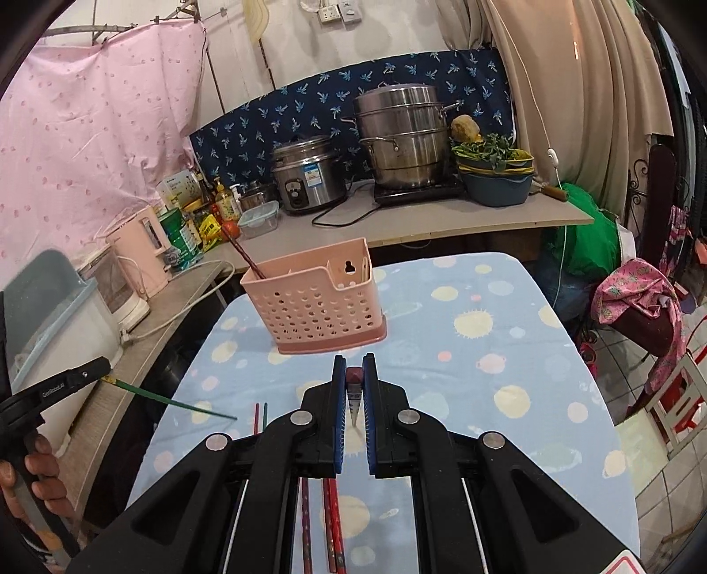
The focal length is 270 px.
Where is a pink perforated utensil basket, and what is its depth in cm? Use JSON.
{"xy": [316, 296], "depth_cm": 37.2}
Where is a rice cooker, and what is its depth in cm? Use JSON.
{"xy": [307, 177], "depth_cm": 83.6}
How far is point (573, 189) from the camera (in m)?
0.746
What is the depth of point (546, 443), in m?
0.212
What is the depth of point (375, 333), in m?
0.414
